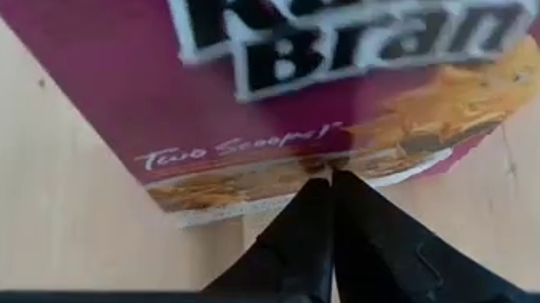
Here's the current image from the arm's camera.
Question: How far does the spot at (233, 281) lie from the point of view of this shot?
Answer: Depth: 6.4 centimeters.

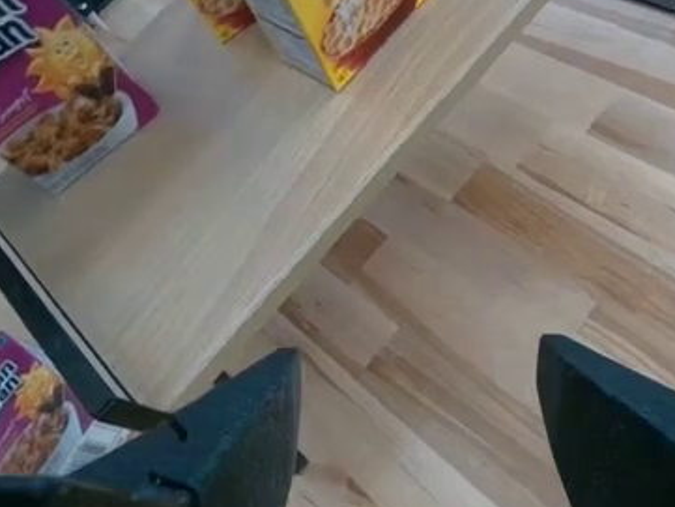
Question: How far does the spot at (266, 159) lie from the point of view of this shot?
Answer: Depth: 29.0 centimeters.

